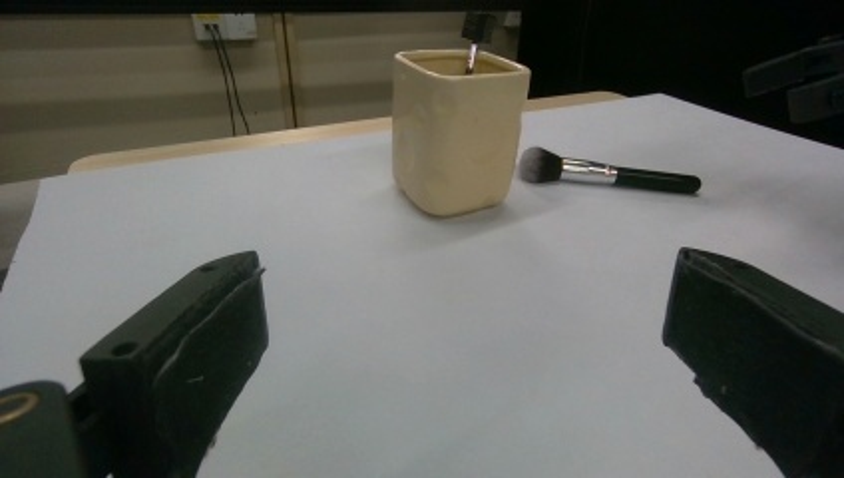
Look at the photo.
Hey, how wide's the beige cup?

Roughly 9.5 centimetres

Compare the depth of the beige cup and the brush located at (x=544, y=168). Which is farther?

The brush

